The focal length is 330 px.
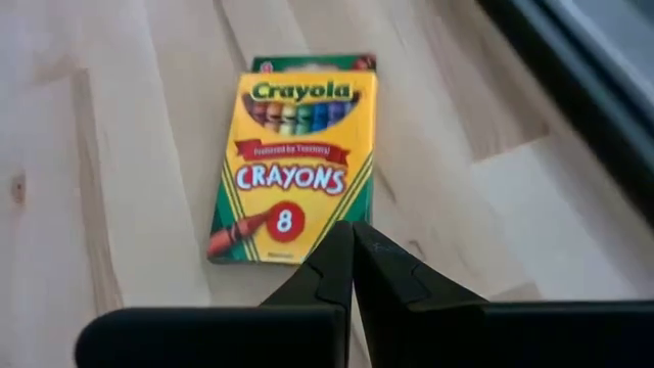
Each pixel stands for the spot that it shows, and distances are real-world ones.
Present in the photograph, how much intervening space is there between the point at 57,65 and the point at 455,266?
0.263 metres

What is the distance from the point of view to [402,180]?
156 mm

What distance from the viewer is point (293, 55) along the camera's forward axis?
0.189 metres

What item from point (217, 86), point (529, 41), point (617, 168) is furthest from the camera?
point (217, 86)

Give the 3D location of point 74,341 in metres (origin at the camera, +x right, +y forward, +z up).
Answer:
(-0.115, 0.151, -0.074)

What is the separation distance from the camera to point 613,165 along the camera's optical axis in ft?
0.467

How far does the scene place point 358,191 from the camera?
14.7 centimetres

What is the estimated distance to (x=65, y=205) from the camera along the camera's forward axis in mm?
176

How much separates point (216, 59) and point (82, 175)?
98 millimetres

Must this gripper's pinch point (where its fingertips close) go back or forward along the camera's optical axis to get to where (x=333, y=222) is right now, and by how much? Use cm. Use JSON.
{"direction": "forward", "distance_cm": 3.6}

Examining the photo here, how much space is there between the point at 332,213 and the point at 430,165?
0.052m

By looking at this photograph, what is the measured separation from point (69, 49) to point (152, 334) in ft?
0.843

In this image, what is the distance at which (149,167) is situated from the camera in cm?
17.7

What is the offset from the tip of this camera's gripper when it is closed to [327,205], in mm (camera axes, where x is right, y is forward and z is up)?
(-9, 38, 8)

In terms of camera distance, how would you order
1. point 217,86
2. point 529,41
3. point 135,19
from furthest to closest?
point 135,19, point 217,86, point 529,41

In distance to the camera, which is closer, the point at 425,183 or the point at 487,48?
the point at 425,183

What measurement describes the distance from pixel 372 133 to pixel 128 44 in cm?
17.0

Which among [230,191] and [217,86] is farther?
[217,86]

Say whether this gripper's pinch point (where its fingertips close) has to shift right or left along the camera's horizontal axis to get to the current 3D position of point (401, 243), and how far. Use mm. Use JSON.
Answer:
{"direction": "right", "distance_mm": 23}

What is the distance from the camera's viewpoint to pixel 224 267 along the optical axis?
0.153 m

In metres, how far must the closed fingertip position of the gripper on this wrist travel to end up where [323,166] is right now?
0.052

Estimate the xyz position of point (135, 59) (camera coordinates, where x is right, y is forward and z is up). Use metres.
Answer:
(-0.117, 0.205, 0.076)

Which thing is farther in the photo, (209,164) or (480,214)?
(209,164)

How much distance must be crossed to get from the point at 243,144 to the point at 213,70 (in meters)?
0.062

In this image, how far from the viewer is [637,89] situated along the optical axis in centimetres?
14.0

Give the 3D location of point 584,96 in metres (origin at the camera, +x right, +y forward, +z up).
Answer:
(0.116, 0.147, 0.038)

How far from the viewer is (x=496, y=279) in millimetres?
136
